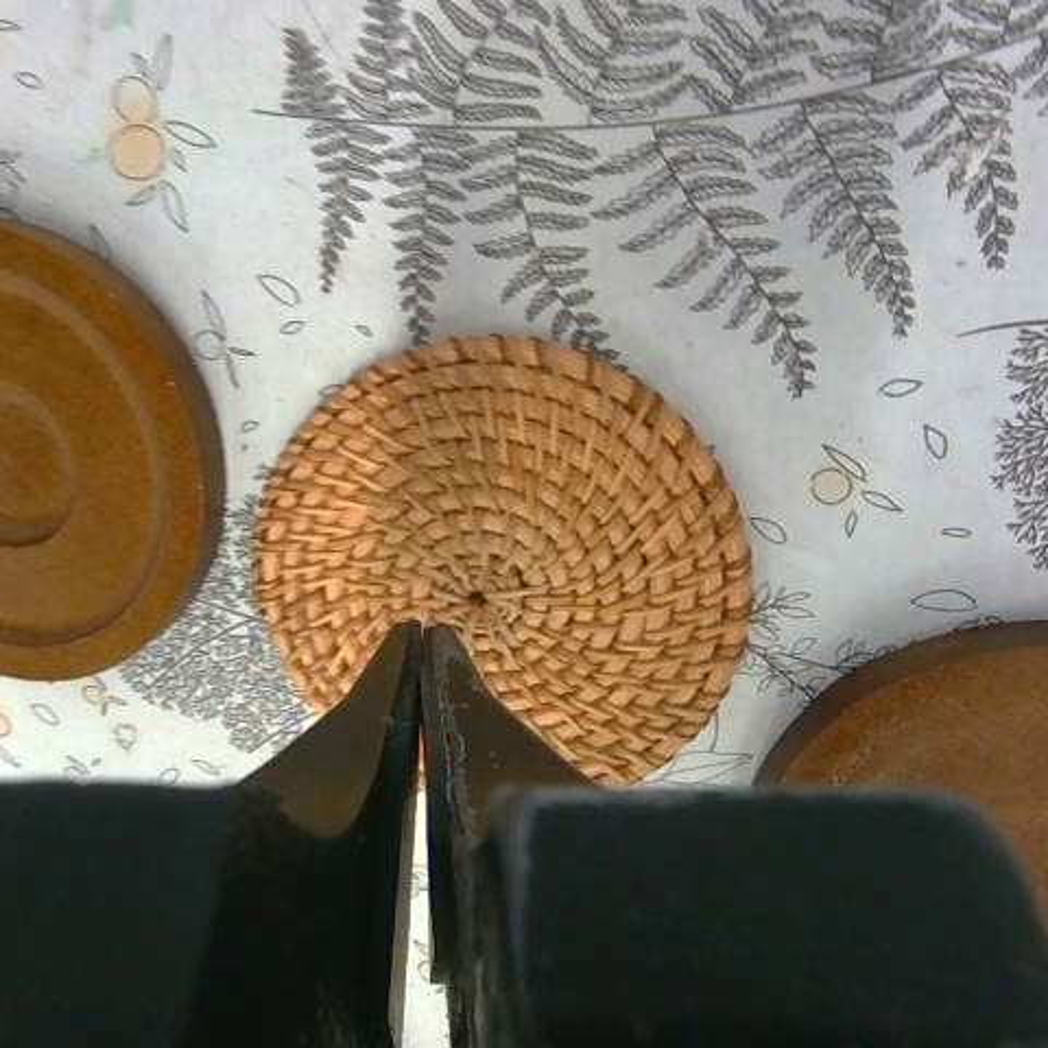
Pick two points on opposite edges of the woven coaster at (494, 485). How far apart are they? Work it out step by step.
Physical size: about 10.3 cm
Edge pixels: (270, 484), (748, 605)
Size in pixels = sqrt((748 - 270)^2 + (605 - 484)^2) = 493 px
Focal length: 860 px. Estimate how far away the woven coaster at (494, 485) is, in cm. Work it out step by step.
Depth = focal length * physical size / size in pixels = 860 * 10.3 / 493 = 18.0 cm
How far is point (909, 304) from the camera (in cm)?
15.1
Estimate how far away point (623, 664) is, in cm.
18.0
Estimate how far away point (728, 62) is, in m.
0.15
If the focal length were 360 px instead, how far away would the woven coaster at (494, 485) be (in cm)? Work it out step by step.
Depth = focal length * physical size / size in pixels = 360 * 10.3 / 493 = 7.5 cm
